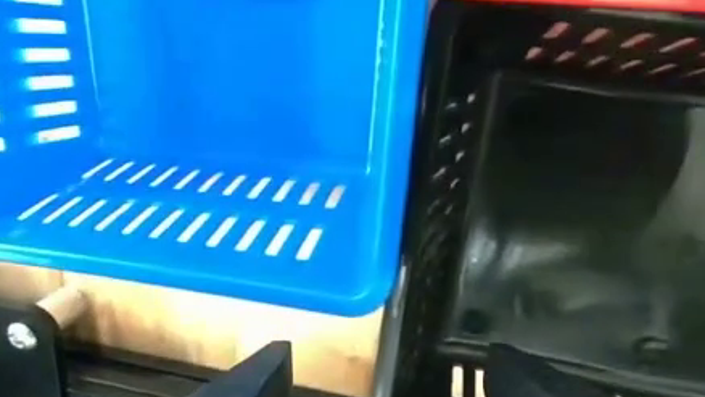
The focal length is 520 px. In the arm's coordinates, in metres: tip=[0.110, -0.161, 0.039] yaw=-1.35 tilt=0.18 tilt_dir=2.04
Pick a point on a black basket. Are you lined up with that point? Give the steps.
Black basket: pixel (636, 273)
Where the gripper would land: (406, 328)
Gap right in the picture ≈ 0.066 m
Gap up in the picture ≈ 0.000 m
Picture right, in the arm's axes = (cos(yaw), sin(yaw)) = (cos(-1.35), sin(-1.35)) = (0.219, -0.976)
Picture up, in the arm's axes = (-sin(yaw), cos(yaw)) = (0.976, 0.219)
Move = gap right * picture right + gap up * picture up = 0.066 * (0.219, -0.976) + 0.000 * (0.976, 0.219) = (0.014, -0.064) m
Target = tip + move = (0.110, -0.161) + (0.014, -0.064) = (0.124, -0.225) m
Distance to move = sqrt(0.014^2 + (-0.064)^2) = 0.066 m
Lined up (within 0.02 m)? 0.066 >= 0.02, so no
